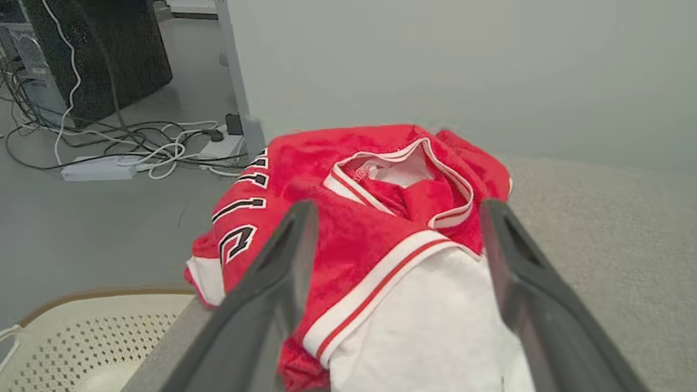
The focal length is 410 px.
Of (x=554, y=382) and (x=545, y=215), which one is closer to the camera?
(x=554, y=382)

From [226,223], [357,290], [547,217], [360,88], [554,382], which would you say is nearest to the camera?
[554,382]

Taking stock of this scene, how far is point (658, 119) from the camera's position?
60.7 cm

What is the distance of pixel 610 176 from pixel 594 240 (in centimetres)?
13.4

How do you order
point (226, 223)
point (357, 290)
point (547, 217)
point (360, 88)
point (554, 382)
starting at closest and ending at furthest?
1. point (554, 382)
2. point (357, 290)
3. point (226, 223)
4. point (547, 217)
5. point (360, 88)

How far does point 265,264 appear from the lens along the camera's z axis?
89 mm

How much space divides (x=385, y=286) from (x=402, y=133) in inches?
7.54

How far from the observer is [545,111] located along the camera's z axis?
67.6cm

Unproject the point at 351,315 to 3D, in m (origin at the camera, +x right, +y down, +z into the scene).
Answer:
(0.002, 0.061, 0.211)

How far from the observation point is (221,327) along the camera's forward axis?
0.244 ft

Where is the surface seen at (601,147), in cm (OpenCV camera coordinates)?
(45.4, -8.6, 66.9)

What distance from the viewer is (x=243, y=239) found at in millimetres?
256

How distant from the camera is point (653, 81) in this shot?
22.88 inches

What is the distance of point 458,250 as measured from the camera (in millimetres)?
223

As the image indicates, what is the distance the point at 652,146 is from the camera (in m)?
0.631

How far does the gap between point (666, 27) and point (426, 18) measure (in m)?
0.377

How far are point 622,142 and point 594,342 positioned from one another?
74.6 centimetres

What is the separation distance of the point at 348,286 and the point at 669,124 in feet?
2.240

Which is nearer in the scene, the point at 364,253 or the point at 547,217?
the point at 364,253

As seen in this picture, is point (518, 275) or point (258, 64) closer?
point (518, 275)

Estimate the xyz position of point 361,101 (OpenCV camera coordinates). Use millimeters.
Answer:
(27, -188, 812)

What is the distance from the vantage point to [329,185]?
10.71 inches

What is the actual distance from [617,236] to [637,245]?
0.016 metres
